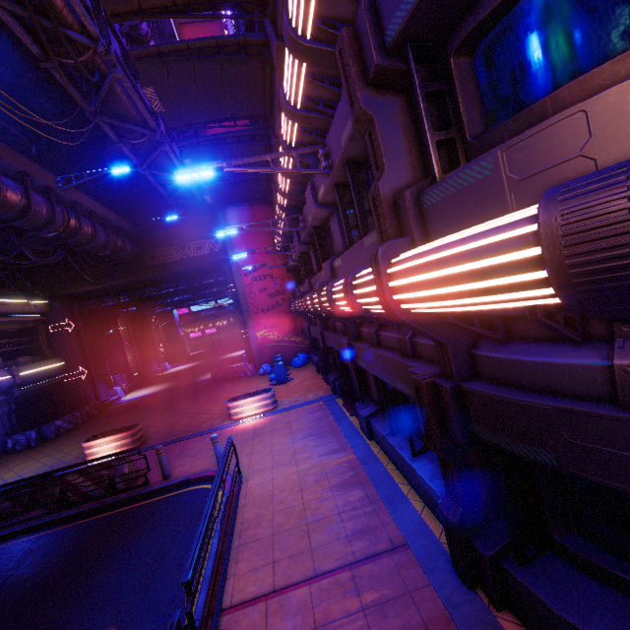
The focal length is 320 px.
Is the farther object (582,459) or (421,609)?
(421,609)

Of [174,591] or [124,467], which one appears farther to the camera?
[124,467]

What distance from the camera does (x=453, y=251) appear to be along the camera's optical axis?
2699mm

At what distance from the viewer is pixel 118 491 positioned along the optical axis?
384 inches

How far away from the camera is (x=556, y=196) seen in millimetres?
1985

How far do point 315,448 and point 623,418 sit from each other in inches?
326

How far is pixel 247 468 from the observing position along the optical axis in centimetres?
945

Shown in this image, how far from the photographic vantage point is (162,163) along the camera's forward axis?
1838cm

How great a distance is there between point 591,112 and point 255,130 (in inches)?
586

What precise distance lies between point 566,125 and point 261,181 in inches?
782

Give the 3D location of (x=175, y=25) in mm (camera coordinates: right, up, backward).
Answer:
(-9894, 20592, -22375)

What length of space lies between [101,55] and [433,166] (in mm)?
12861

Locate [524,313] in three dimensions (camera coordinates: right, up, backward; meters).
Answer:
(2.03, 0.01, -3.06)

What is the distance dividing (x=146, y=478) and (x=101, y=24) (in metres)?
15.3

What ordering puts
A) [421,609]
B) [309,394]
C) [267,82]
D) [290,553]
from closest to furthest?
[421,609]
[290,553]
[267,82]
[309,394]

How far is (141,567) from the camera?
6.64 metres

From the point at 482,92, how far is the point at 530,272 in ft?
8.53

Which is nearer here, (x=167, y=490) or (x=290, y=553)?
(x=290, y=553)

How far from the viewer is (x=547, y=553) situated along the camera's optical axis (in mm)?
3812

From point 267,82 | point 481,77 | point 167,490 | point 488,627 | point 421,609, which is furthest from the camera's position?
point 267,82

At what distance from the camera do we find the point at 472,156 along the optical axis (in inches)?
140

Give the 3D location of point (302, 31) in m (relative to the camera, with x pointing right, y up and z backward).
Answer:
(-0.20, 4.69, -5.22)

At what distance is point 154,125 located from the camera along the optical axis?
47.9 ft
